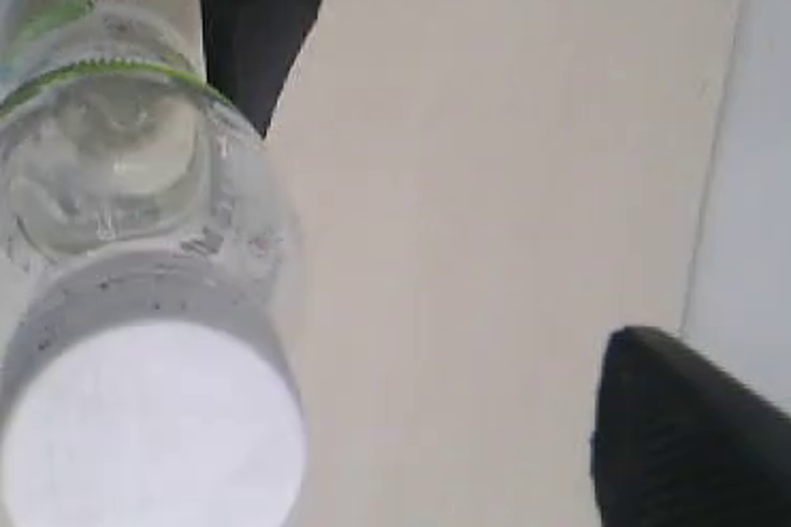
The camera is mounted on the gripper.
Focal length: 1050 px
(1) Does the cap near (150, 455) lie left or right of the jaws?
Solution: Left.
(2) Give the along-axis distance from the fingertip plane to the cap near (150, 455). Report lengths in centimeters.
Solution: 1.0 centimeters.
